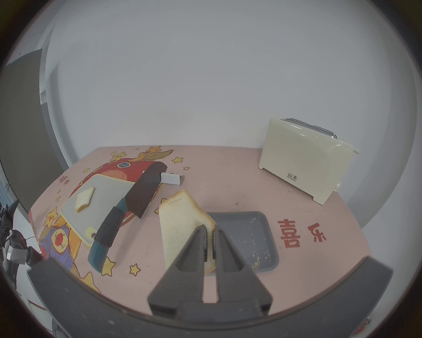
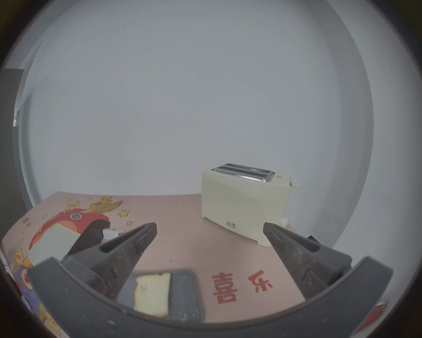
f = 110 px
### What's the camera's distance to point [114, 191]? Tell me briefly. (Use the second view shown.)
Roughly 42.5 centimetres.

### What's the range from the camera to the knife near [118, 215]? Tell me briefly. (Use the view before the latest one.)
Looks like 14.2 centimetres.

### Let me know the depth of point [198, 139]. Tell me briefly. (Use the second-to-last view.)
Approximately 48.1 centimetres.

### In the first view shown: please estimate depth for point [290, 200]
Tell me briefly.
Close to 23.8 centimetres.

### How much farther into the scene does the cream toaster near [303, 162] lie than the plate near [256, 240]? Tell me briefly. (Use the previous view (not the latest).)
Approximately 6.0 centimetres.

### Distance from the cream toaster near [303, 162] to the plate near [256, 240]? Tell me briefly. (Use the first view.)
Close to 20.7 centimetres.

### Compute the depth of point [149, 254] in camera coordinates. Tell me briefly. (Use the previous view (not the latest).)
It's about 14.8 centimetres away.

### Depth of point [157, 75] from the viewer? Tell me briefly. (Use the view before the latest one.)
Depth: 34.2 centimetres.

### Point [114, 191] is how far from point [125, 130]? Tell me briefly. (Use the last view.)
Around 28.1 centimetres.

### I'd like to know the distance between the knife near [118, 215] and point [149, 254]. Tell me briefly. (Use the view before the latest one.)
Roughly 8.0 centimetres in a straight line.

